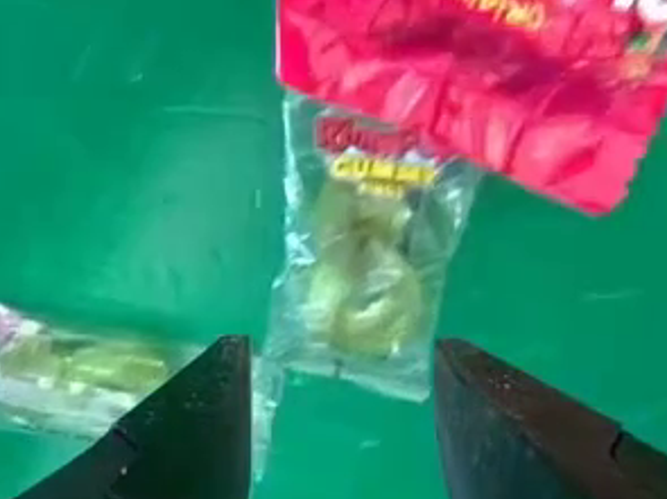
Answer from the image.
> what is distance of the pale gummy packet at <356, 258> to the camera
The camera is 0.148 m from the pale gummy packet at <356, 258>.
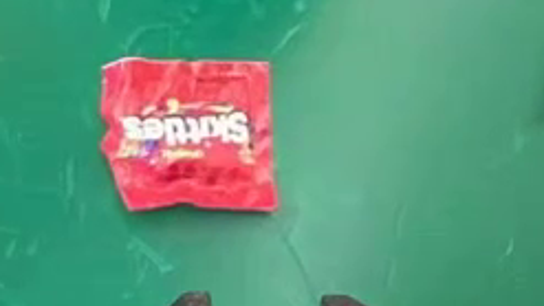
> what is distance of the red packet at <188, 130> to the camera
The camera is 0.323 m from the red packet at <188, 130>.
